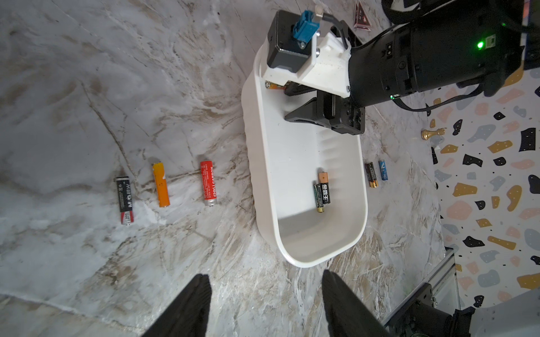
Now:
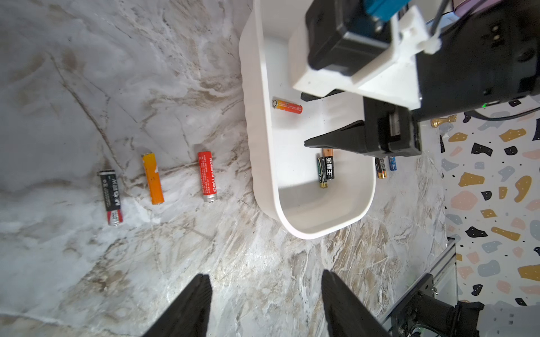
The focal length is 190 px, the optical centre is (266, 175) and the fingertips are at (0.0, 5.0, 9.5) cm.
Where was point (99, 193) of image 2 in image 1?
[115, 196]
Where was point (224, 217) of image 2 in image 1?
[223, 220]
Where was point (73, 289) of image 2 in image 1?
[88, 281]
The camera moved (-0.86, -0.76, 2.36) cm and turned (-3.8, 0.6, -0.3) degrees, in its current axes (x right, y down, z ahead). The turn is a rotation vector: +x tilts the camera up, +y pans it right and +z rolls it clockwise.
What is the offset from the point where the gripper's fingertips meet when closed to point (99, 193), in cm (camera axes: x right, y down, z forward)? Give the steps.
Same point in image 1: (115, 196)
Lens distortion: small
Without the rotation = (115, 196) rotated by (3.8, -0.6, 0.3) degrees = (112, 183)
Disparity in x = 112 - 99 = 13 px
Pixels from centre = 112 - 266 = -154 px
Depth = (focal length * move right - pixels from centre * move ahead) / disparity = (190 * (-0.86) - (-154) * 2.36) / 13 = (-163.4 - (-363.44)) / 13 = 200.04 / 13 = 15.4 cm
Right of the camera ~ -13.6 cm
Down from the camera ~ 1.3 cm
From the fingertips = (right, down, depth) - fingertips = (-13.6, 1.3, 15.4) - (0.0, 5.0, 9.5) = (-13.6, -3.7, 5.9) cm
Would closing now pinch that exact spot? no
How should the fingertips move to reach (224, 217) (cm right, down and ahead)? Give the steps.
Same point in image 1: (223, 220)
Lens distortion: small
Without the rotation = (223, 220) rotated by (3.8, -0.6, 0.3) degrees = (221, 207)
Disparity in y = 207 - 217 = -10 px
Pixels from centre = 207 - 175 = 32 px
Depth = (focal length * move down - pixels from centre * move ahead) / disparity = (190 * (-0.76) - 32 * 2.36) / (-10) = (-144.4 - 75.52) / (-10) = -219.92 / (-10) = 22.0 cm
Right of the camera ~ -4.9 cm
Down from the camera ~ 4.6 cm
From the fingertips = (right, down, depth) - fingertips = (-4.9, 4.6, 22.0) - (0.0, 5.0, 9.5) = (-4.9, -0.4, 12.5) cm
Would closing now pinch that exact spot? no
